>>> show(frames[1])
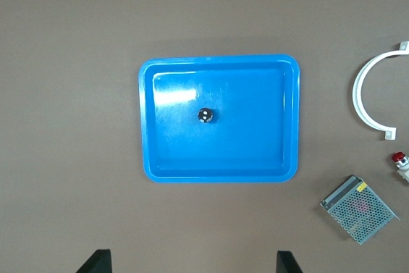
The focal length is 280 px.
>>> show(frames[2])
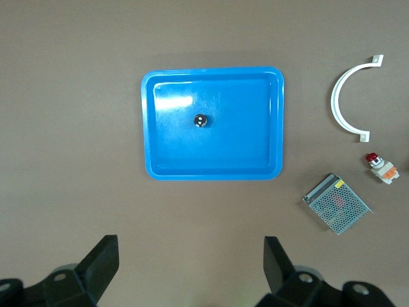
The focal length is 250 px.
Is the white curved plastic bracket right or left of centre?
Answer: right
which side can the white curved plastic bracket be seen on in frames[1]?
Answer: right
